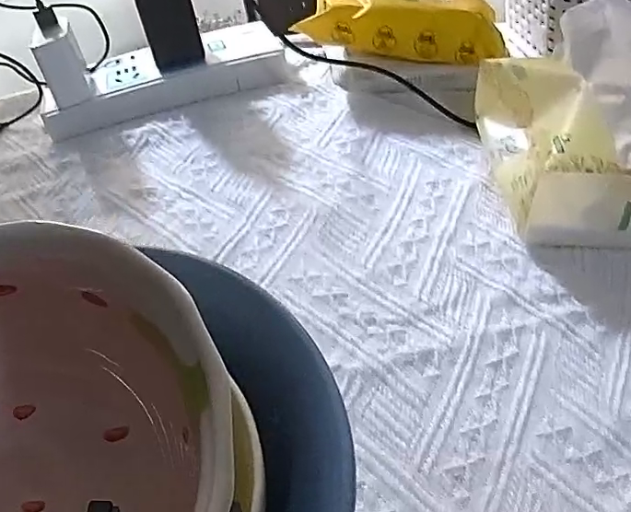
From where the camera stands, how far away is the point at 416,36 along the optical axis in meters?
0.375

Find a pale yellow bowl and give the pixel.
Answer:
[248,467]

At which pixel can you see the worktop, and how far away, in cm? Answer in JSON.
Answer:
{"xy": [492, 412], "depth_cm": 22.3}

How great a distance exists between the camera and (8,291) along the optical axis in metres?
0.136

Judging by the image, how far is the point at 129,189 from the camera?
1.113ft

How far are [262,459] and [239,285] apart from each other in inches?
2.28

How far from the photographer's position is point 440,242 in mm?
292

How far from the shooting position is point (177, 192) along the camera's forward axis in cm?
33.5

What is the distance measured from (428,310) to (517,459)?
0.081 metres

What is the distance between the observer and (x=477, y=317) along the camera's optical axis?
25.8 centimetres

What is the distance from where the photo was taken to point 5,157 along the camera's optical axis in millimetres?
386

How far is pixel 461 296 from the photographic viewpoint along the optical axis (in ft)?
0.876

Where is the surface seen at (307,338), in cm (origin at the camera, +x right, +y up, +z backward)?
(-0.2, -2.2, -15.1)

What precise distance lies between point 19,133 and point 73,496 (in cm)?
36.2

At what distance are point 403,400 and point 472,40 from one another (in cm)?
26.3

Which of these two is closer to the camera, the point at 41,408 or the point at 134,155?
the point at 41,408

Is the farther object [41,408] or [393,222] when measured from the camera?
[393,222]

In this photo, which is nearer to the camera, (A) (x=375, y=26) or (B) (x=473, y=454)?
(B) (x=473, y=454)

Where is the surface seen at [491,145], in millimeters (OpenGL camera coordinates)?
(106, 68, -323)
